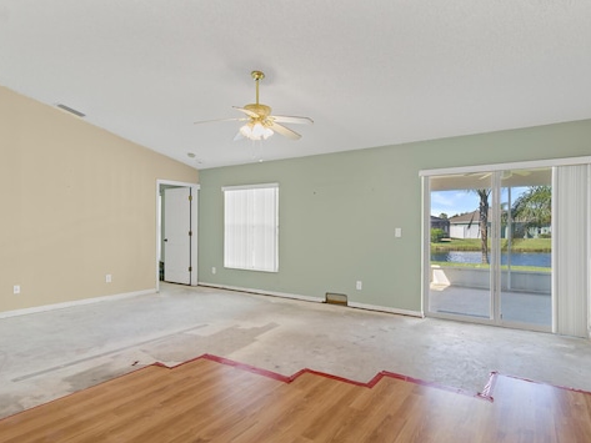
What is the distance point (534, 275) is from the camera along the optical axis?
165 inches

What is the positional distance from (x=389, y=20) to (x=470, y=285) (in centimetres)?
366

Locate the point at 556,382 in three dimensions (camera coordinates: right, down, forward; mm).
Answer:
(2126, 1312, 2650)

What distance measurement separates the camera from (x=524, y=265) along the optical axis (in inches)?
168

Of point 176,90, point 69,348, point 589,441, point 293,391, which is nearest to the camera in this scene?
point 589,441

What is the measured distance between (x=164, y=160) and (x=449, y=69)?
17.9 feet

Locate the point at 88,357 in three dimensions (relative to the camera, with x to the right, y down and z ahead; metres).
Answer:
(-1.95, 1.29, 3.33)

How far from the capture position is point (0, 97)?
4.87m

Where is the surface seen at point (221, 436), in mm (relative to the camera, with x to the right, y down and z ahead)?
(-428, 1267, 2016)

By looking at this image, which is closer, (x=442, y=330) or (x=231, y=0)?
(x=231, y=0)

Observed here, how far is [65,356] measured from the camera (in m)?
3.38

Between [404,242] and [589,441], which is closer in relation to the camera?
[589,441]

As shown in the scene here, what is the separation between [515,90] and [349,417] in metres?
3.40

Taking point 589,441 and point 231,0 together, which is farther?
point 231,0

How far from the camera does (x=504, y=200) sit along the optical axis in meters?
4.28

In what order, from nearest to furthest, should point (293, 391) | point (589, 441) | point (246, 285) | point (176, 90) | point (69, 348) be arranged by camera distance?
point (589, 441)
point (293, 391)
point (69, 348)
point (176, 90)
point (246, 285)

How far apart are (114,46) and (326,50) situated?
6.92ft

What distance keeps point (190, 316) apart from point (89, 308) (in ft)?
5.64

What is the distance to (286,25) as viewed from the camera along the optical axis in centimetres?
284

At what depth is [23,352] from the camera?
350 centimetres

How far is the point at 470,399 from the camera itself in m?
2.38

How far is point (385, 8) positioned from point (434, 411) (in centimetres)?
284

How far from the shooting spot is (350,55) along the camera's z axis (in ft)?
10.2
